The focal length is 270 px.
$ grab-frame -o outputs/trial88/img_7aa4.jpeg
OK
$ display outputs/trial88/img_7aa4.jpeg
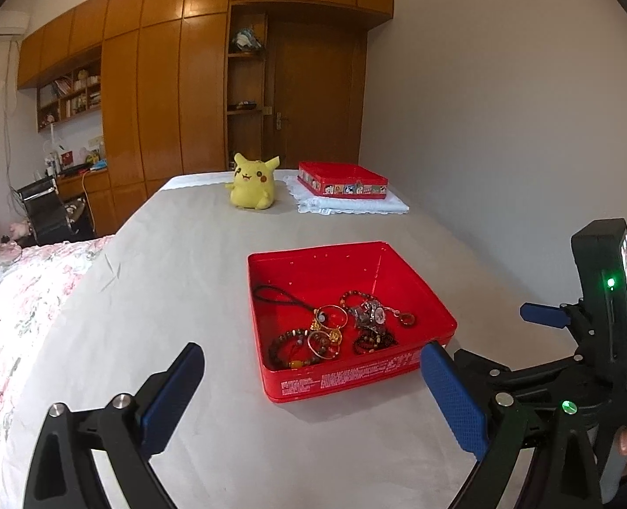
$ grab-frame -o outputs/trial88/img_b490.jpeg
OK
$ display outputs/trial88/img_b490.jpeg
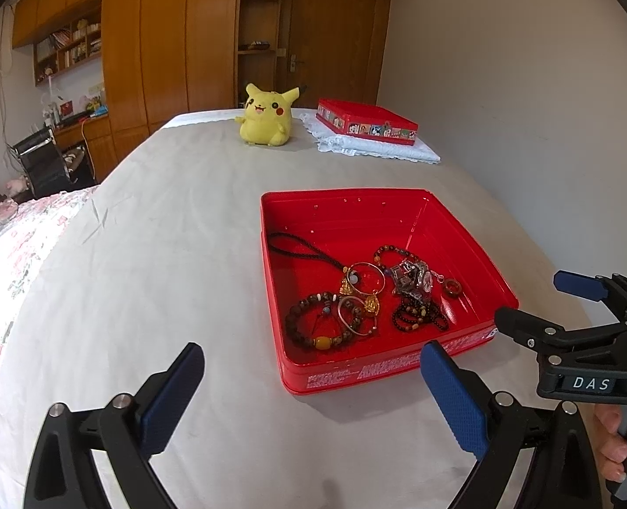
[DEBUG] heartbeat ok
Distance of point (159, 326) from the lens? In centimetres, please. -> 24
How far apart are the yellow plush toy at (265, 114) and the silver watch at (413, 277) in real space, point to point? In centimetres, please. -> 48
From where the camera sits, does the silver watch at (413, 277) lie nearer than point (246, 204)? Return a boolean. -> True
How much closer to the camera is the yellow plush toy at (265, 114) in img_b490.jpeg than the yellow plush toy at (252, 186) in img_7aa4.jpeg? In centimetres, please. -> 15
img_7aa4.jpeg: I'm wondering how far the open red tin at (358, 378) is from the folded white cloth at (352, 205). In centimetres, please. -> 57
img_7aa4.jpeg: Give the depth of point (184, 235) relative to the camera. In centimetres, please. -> 60
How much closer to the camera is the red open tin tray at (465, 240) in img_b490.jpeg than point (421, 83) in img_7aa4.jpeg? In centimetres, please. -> 116
